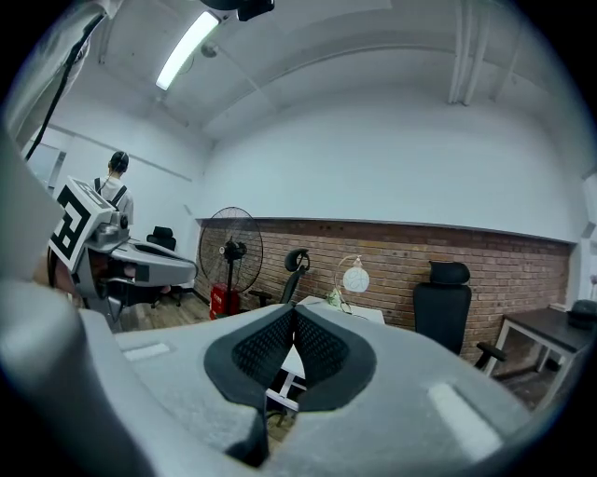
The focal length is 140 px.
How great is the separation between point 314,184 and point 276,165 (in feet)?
1.873

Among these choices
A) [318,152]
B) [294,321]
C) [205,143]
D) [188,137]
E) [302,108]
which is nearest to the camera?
[294,321]

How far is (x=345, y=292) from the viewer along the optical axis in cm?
111.3

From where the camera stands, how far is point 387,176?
3.119ft

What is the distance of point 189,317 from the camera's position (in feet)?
5.032

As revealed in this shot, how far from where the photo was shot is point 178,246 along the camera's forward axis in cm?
213.1

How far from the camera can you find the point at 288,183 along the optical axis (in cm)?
136.6

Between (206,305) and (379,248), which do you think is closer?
(379,248)

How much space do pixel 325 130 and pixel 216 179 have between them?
182.4 cm

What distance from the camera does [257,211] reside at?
1506 mm

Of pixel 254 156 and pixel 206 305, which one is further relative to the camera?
pixel 206 305

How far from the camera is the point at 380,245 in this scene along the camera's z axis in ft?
3.425

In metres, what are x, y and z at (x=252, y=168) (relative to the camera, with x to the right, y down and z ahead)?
(-0.587, -0.893, 1.662)

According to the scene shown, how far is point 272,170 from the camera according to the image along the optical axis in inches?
58.66

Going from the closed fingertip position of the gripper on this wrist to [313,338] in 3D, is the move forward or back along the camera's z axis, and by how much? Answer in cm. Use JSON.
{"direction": "back", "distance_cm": 2.4}

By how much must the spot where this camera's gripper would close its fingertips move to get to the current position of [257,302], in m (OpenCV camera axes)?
(-0.453, 0.690, 1.401)

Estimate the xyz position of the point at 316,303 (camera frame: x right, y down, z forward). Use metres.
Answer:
(0.142, 0.503, 1.020)

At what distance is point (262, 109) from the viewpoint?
165.7 cm

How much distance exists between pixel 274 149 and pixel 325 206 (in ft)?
3.336

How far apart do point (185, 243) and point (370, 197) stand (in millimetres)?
2968

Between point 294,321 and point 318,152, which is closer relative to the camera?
point 294,321

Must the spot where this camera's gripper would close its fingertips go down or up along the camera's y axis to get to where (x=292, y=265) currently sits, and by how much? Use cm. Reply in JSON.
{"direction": "down", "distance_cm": 13.1}

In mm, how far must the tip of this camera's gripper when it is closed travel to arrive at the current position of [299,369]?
577

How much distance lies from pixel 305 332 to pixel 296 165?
1500 mm

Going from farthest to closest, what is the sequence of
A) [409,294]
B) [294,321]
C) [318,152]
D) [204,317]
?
[204,317], [318,152], [409,294], [294,321]

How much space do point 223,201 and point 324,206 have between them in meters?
1.491

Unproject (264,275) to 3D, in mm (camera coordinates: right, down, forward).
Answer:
(-373, 418, 1515)
